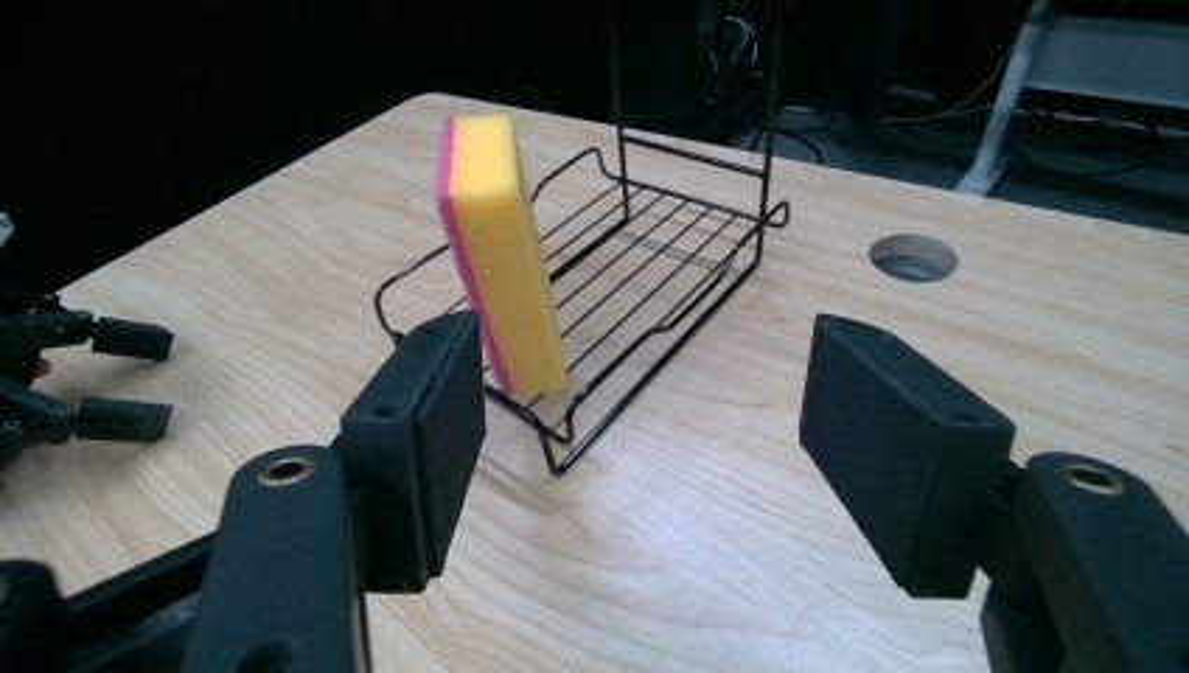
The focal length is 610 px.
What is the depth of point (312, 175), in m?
0.577
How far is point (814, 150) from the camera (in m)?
1.738
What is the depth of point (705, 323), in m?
0.355
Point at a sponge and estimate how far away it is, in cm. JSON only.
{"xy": [483, 206], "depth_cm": 21.4}
